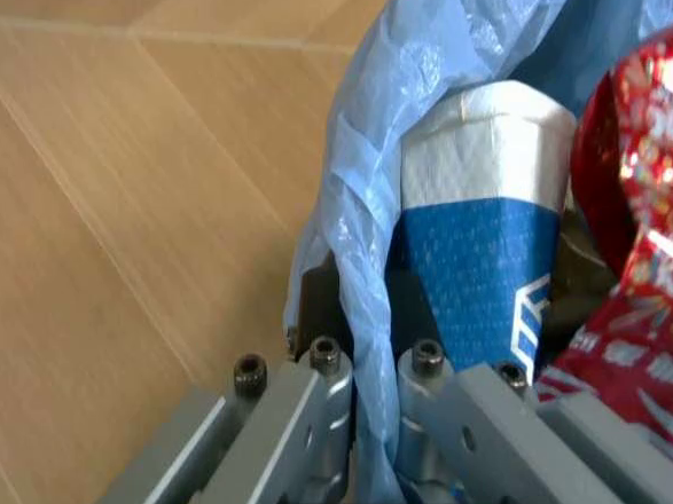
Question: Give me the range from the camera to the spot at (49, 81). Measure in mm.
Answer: Roughly 398 millimeters from the viewpoint.

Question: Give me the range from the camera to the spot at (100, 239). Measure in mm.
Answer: Roughly 352 millimeters from the viewpoint.

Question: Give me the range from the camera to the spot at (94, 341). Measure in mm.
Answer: Roughly 324 millimeters from the viewpoint.

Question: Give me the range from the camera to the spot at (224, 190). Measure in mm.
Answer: Roughly 386 millimeters from the viewpoint.

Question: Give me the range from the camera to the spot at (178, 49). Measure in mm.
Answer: Roughly 433 millimeters from the viewpoint.

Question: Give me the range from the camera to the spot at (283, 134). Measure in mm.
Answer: Roughly 416 millimeters from the viewpoint.

